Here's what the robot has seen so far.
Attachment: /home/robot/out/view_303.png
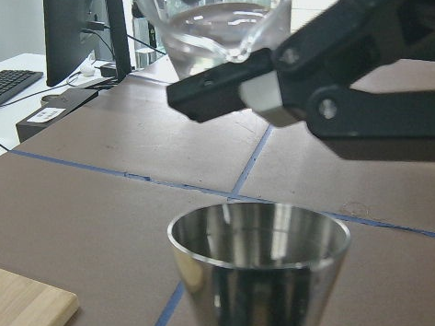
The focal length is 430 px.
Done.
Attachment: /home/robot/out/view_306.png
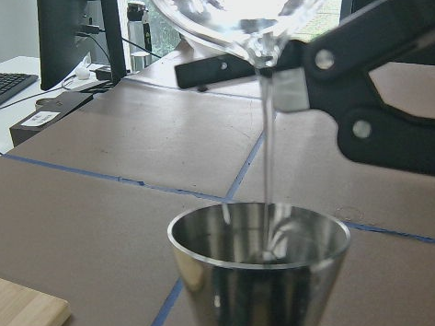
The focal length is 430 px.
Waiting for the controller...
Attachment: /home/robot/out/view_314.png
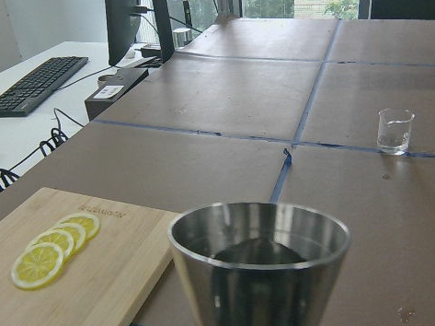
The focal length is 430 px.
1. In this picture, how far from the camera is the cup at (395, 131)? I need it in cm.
65 centimetres
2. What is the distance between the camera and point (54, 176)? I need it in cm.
68 centimetres
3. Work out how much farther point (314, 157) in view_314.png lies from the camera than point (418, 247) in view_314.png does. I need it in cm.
18 centimetres
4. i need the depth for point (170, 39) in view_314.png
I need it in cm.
124 centimetres
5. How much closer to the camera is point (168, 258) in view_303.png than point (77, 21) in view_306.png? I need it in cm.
52 centimetres
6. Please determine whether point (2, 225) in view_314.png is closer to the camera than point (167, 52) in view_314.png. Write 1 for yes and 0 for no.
1
